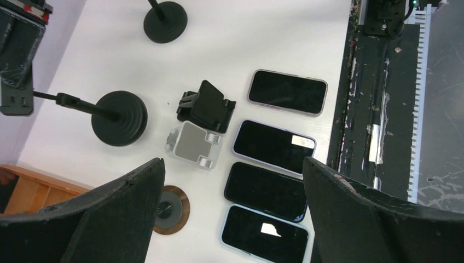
Fill the blank with right or left so the sentence is incorrect for the camera view: 'The gripper is not to the ___ of the lavender-edged phone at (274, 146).' -> left
From the camera's perspective, if the gripper moves sideways to knock the lavender-edged phone aside, is the gripper side farthest from the lavender-edged phone its right or left? -> left
